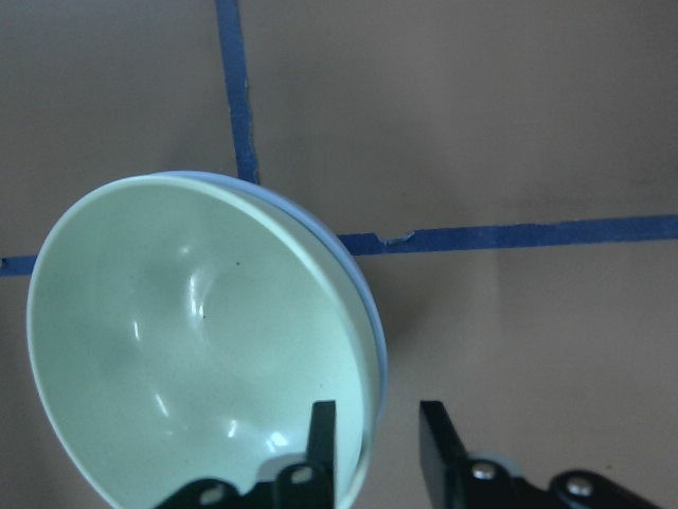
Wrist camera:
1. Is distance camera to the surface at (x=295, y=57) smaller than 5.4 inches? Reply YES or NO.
NO
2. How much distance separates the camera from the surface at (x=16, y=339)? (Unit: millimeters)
262 millimeters
